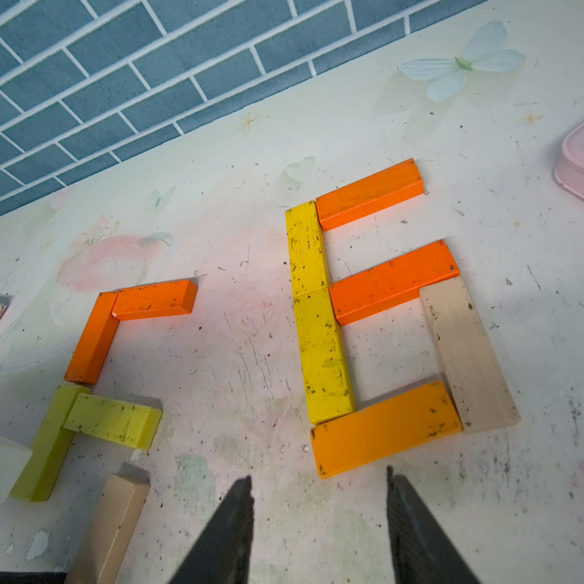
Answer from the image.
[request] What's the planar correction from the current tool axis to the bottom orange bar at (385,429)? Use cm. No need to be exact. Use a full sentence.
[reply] In the gripper frame, pointing the fingers straight at the bottom orange bar at (385,429) calls for a shift of 4 cm right and 6 cm down.
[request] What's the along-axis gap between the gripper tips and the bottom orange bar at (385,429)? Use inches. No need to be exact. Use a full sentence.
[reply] Measured along the approach axis, the fingertips are short of the bottom orange bar at (385,429) by 3 in.
